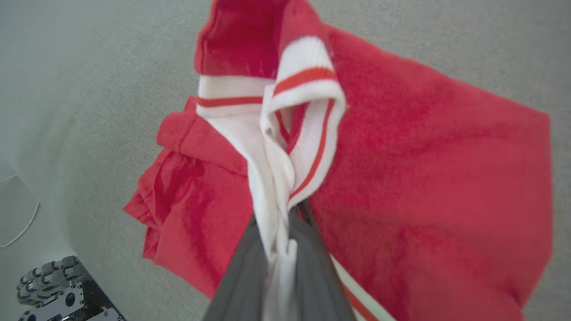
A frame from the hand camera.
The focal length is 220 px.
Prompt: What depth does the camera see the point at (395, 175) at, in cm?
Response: Estimated at 14.0 centimetres.

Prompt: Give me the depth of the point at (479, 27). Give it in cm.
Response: Roughly 18.1 centimetres from the viewpoint.

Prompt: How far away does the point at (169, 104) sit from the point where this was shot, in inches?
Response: Estimated at 9.4 inches.

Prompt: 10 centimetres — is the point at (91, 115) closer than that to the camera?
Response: Nope.

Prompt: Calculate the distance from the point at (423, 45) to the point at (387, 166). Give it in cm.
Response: Somewhere around 12.4 centimetres.

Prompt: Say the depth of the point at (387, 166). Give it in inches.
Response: The depth is 5.6 inches.

